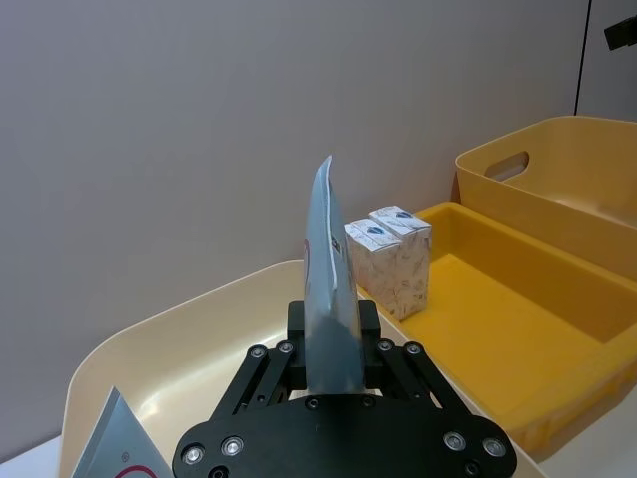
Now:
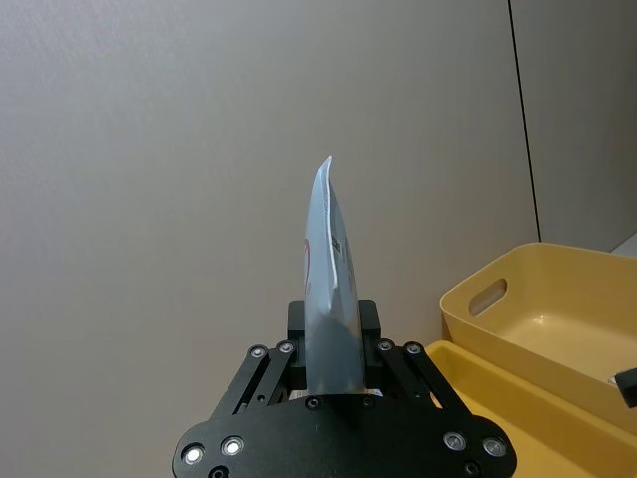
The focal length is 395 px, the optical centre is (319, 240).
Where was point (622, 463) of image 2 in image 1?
[625, 315]
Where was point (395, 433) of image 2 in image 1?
on the gripper
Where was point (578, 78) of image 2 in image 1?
out of view
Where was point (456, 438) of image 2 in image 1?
on the gripper
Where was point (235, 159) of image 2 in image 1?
out of view
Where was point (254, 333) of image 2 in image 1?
[249, 148]
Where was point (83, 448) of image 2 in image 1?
[55, 237]
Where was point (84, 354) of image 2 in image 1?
[53, 128]
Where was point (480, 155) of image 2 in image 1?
out of view
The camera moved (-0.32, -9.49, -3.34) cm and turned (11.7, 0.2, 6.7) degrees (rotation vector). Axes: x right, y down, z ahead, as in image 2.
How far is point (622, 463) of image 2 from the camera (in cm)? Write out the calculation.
In image 1: (625, 315)
Lens distortion: small
With the camera's turn undone = (625, 315) rotated by (-11.7, -0.2, -6.7) degrees = (651, 363)
Disparity in y = 363 - 463 = -100 px
Pixels from centre = 363 - 240 = 123 px
Depth = (focal length * move down - pixels from centre * move ahead) / disparity = (395 * (-9.49) - 123 * (-3.34)) / (-100) = (-3748.55 - (-410.82)) / (-100) = -3337.73 / (-100) = 33.4 cm
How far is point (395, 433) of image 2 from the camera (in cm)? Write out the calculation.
In image 1: it moves with the camera, so can't triangulate
Depth by eye: about 12.5 cm
